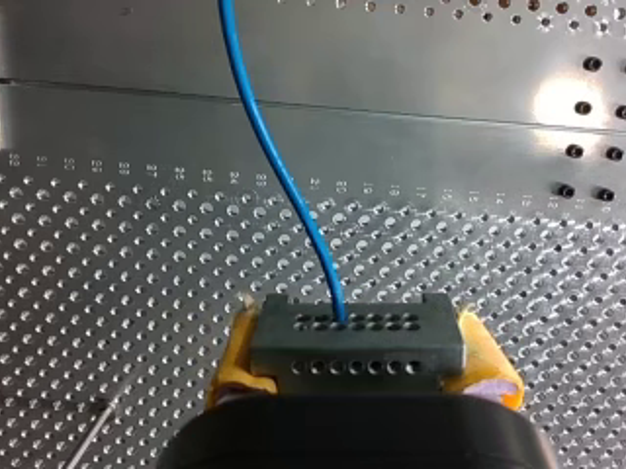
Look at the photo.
<question>What is the distance between the camera and the surface at x=560, y=157? A rough figure will do.</question>
<answer>42 centimetres</answer>
<question>In this picture, how far from the camera is the surface at x=304, y=145? A rough figure will do.</question>
<answer>43 centimetres</answer>
<question>the depth at the surface at x=47, y=83? A rough figure will do.</question>
<answer>43 centimetres</answer>
<question>what is distance of the surface at x=583, y=165 to the camera
A rough figure will do.</question>
<answer>43 centimetres</answer>
<question>Is the separation between the surface at x=601, y=276 and the camera under 58 centimetres? Return a boolean.</question>
<answer>True</answer>
<question>Estimate the camera's range to the surface at x=503, y=305. A rough figure will do.</question>
<answer>46 centimetres</answer>
